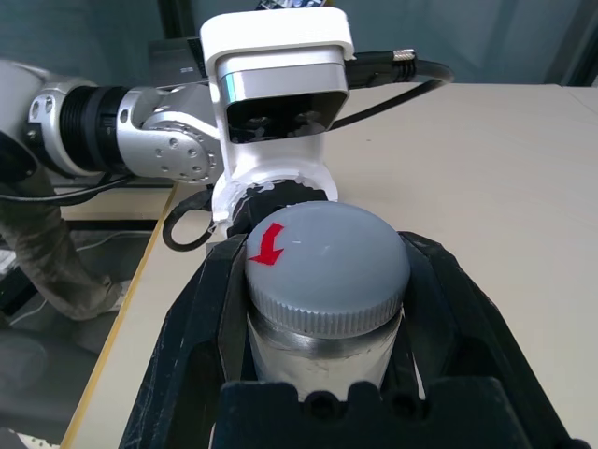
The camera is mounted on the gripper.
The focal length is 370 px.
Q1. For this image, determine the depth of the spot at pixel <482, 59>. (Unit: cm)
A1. approx. 110.7 centimetres

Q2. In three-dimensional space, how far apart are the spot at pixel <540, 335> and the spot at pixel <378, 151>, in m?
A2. approx. 0.262 metres

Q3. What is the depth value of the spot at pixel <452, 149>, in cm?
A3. approx. 45.0 centimetres

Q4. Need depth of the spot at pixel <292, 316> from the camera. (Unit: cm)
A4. approx. 9.1 centimetres

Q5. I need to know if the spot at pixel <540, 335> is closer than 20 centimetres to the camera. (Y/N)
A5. N

